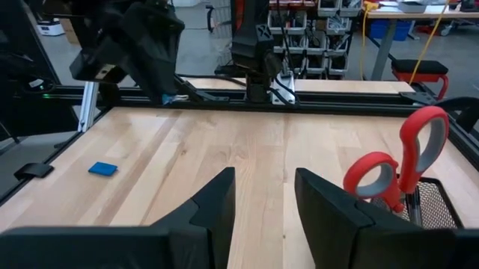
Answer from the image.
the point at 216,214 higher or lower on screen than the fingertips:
lower
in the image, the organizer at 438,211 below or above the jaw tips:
below
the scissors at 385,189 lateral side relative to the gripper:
right
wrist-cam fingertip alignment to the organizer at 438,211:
right: 18 centimetres, down: 9 centimetres
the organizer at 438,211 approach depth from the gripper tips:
9 centimetres
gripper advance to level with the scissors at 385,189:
6 centimetres
